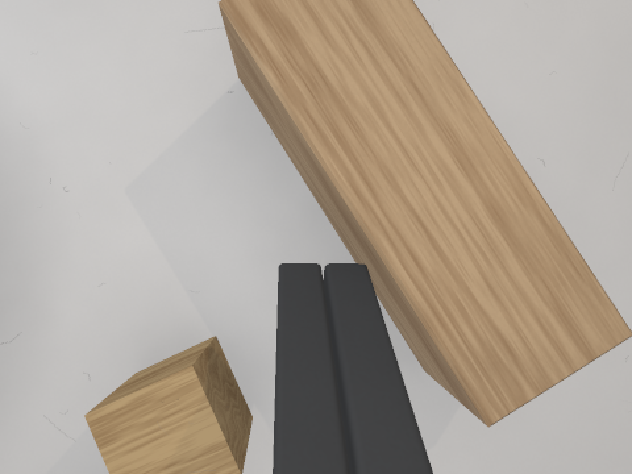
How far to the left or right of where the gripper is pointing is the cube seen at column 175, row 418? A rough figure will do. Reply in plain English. The arm's lateral step to align the jaws with the cube seen at column 175, row 418 is 0.04 meters left.
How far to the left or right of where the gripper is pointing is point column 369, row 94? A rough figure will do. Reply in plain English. The arm's lateral step to align the jaws with point column 369, row 94 is 0.01 meters right.
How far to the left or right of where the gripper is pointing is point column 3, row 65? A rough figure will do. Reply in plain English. The arm's lateral step to align the jaws with point column 3, row 65 is 0.11 meters left.
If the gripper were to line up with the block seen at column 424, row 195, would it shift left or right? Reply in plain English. Horizontally, the block seen at column 424, row 195 is offset from the gripper to the right.
